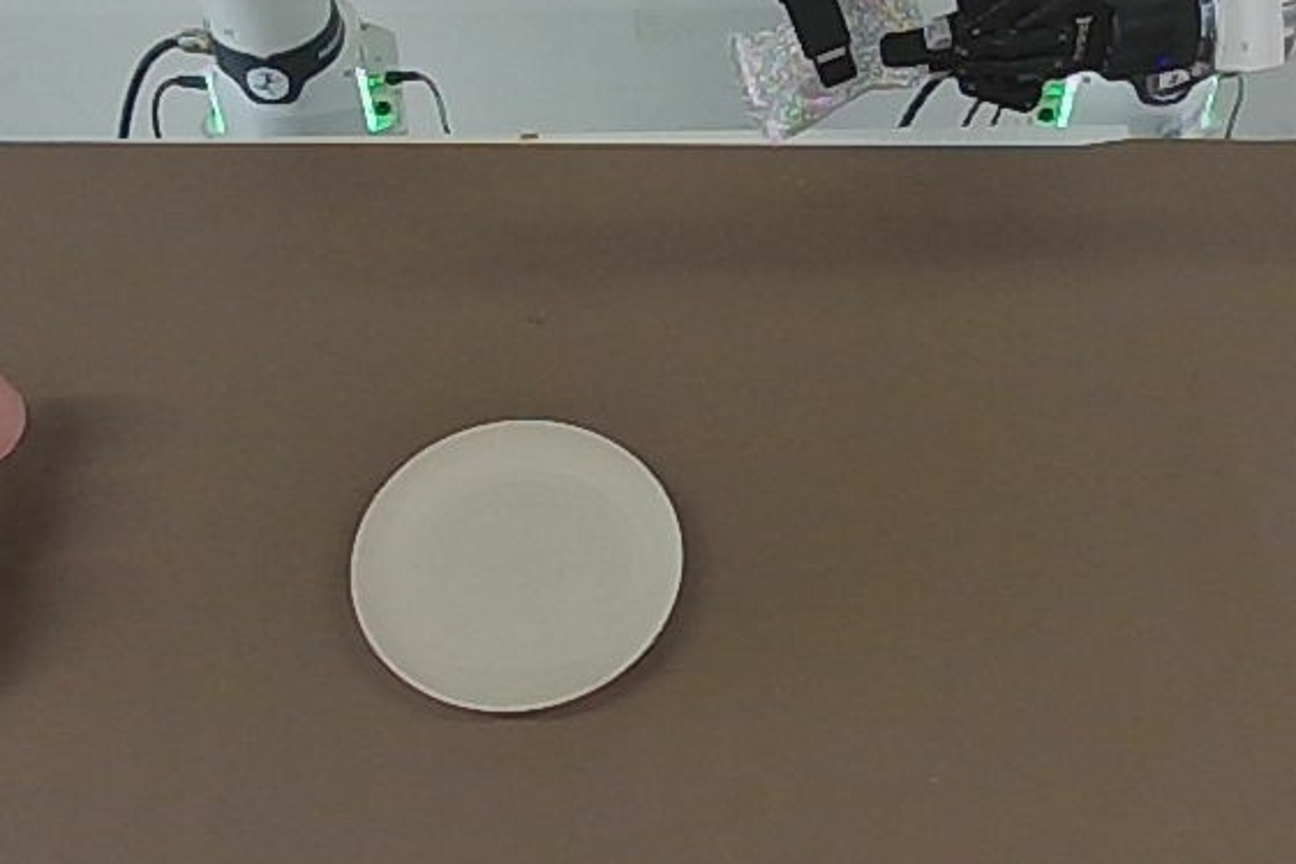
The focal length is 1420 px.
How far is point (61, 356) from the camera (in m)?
1.100
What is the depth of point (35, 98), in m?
1.965
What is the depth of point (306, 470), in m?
1.045
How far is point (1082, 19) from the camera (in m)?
0.819
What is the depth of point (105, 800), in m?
0.897
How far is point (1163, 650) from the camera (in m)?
0.972
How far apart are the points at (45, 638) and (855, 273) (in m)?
0.661
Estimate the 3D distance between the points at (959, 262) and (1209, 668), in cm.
39.1
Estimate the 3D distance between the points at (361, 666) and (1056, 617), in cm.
47.6
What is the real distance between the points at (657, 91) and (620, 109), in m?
0.066
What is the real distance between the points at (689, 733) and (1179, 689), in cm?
33.1
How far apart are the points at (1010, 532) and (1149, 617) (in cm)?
11.1
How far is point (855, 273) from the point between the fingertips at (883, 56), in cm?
33.9
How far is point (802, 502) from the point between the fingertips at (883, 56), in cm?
34.1
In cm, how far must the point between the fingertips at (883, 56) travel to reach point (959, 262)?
36.0
